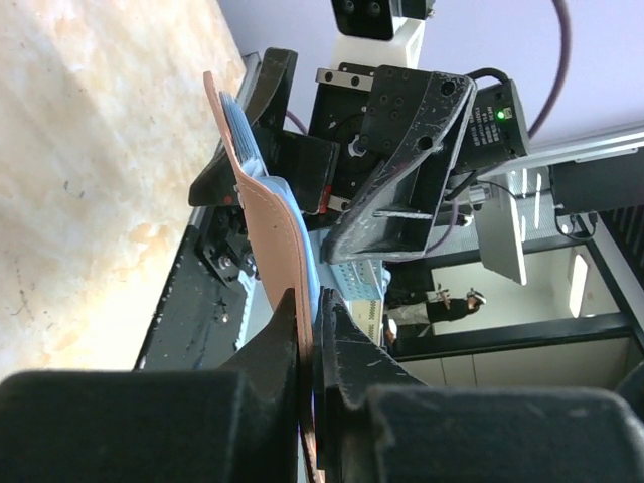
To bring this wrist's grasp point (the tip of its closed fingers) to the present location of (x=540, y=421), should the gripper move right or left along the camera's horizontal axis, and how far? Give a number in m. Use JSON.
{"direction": "right", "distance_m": 0.019}

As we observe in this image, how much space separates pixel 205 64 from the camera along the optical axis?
0.490 m

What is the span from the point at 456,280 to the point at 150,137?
466.8 centimetres

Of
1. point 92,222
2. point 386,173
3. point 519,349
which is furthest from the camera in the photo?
point 519,349

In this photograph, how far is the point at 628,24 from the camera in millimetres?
610

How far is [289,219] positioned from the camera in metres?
0.128

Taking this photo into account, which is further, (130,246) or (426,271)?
(426,271)

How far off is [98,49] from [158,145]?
84 millimetres

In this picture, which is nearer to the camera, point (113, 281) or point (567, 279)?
point (113, 281)

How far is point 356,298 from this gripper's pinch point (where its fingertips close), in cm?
79.2

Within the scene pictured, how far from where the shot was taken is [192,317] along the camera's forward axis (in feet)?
1.208

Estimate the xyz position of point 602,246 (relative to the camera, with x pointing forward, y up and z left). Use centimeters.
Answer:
(438.3, -4.5, -281.3)

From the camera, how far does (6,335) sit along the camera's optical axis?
209mm

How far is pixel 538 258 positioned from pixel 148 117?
485.8cm

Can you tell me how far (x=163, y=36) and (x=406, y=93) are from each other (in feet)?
0.903

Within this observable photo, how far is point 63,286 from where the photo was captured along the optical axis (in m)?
0.247

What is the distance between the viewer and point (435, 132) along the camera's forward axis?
0.227m

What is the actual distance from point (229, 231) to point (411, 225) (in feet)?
0.763

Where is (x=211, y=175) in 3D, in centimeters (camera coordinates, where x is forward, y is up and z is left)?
(24.5, 3.7, 6.3)

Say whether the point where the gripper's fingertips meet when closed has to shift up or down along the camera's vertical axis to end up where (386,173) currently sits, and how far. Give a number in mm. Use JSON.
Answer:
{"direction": "up", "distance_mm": 53}

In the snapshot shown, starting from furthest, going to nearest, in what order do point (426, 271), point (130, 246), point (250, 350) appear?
point (426, 271) → point (130, 246) → point (250, 350)

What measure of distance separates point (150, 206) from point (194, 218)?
0.064 meters

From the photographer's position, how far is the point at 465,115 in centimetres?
23.8

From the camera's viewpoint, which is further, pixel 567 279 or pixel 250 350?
pixel 567 279

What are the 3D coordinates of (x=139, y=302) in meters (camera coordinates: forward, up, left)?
(0.309, -0.044, 0.131)

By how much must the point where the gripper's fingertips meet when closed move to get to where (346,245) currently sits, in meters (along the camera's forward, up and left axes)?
(0.056, 0.018, -0.014)

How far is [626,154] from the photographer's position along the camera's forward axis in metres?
0.862
